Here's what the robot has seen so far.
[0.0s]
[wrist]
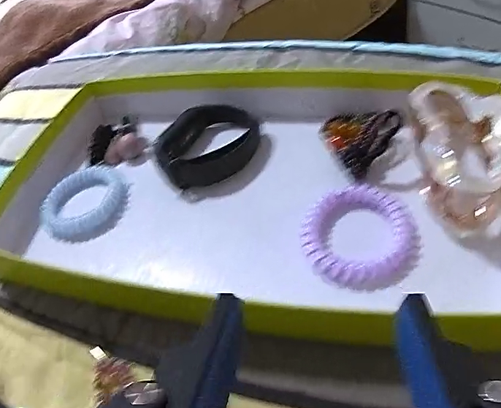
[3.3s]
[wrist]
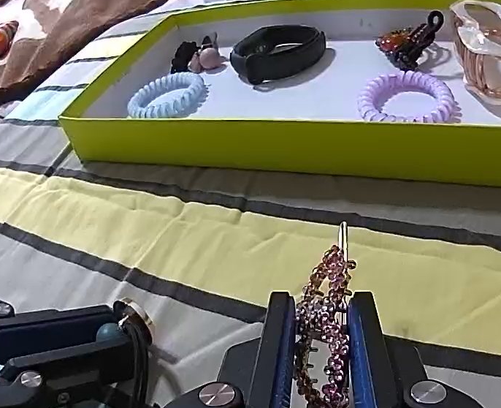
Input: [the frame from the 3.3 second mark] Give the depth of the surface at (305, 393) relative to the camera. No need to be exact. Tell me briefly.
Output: 4 inches or so.
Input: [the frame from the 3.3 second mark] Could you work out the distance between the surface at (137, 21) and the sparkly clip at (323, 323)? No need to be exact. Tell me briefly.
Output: Close to 18 inches.
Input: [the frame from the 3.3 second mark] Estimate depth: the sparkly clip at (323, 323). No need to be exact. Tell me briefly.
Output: About 5 inches from the camera.
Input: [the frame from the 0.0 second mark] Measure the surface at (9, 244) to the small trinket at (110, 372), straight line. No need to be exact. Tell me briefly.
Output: ~4 inches
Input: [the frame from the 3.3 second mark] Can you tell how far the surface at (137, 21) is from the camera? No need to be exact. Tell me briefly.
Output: Its depth is about 19 inches.
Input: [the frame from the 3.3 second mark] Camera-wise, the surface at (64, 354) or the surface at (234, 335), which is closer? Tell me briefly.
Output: The surface at (64, 354), it seems.
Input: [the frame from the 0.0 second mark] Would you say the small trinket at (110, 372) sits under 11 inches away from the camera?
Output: yes
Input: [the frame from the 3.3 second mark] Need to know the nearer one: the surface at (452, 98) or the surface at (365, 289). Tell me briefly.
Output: the surface at (365, 289)
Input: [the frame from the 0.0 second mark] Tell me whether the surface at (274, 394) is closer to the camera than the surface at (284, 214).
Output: yes
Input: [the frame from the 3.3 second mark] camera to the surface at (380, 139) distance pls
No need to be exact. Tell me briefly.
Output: The surface at (380, 139) sits about 7 inches away.
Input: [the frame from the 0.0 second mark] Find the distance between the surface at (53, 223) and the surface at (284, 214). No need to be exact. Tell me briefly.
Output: ~5 inches
